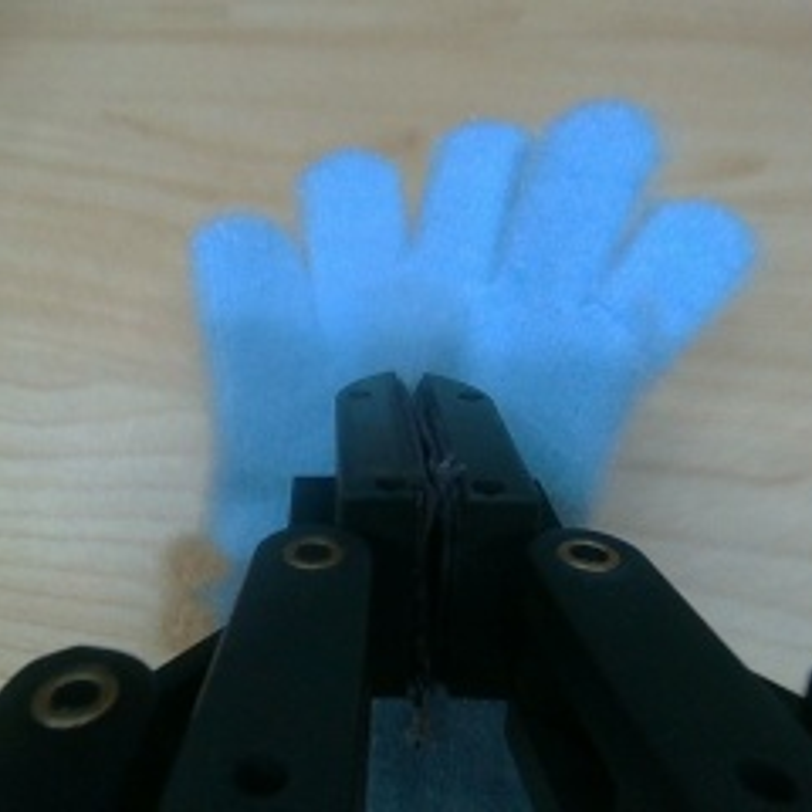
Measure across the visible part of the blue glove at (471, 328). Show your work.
Real size ≈ 12.4 cm
Opposite edges: (211, 365), (734, 292)
Apparent size = √((734 − 211)² + (365 − 292)²) = 528 px
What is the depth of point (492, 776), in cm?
9.3
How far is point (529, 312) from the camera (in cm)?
15.1
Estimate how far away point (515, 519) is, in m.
0.08
